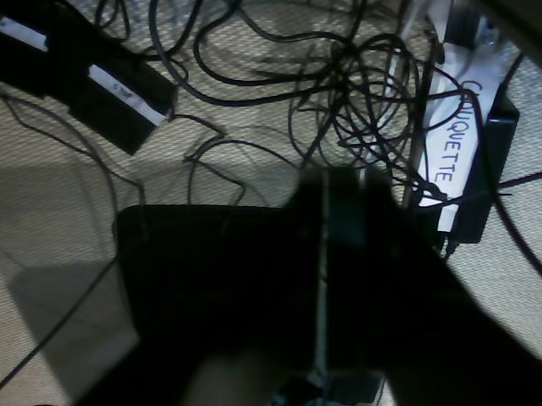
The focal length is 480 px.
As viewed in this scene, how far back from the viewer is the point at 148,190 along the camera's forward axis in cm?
64.0

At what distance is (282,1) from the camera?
1.645ft

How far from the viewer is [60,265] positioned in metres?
0.72

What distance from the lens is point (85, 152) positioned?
623 mm

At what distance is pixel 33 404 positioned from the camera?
2.913ft

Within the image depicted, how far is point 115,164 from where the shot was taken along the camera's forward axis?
2.061 ft

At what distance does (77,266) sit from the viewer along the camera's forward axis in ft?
2.36

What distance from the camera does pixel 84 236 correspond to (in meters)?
0.69
